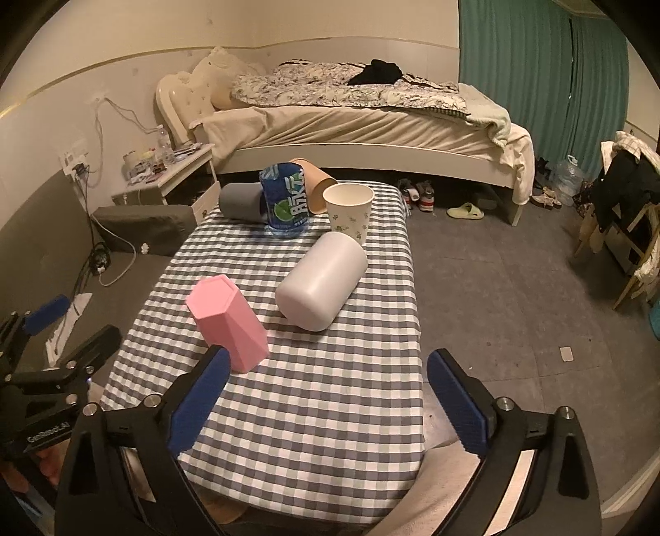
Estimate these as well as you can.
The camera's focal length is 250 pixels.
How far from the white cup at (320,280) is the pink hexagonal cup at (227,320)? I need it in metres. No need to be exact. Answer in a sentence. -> My estimate is 0.10 meters.
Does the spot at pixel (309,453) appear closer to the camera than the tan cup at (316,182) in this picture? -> Yes.
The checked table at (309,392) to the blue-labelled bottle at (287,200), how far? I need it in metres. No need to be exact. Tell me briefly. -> Roughly 0.26 meters.
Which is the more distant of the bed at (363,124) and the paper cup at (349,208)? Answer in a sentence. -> My answer is the bed.
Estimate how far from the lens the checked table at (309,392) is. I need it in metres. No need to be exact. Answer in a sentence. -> That's 0.24 meters.
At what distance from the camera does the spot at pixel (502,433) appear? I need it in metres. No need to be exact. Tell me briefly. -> 0.05 meters.
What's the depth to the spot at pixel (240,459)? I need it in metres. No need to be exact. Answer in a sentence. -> The spot at pixel (240,459) sits about 0.19 meters away.
